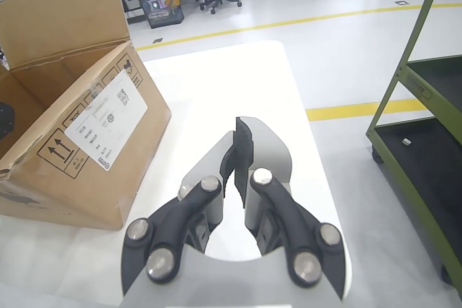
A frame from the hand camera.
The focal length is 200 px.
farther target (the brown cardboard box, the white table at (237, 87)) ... white table
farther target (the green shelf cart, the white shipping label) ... green shelf cart
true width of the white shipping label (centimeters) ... 7
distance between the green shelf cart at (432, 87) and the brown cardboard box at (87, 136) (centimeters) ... 79
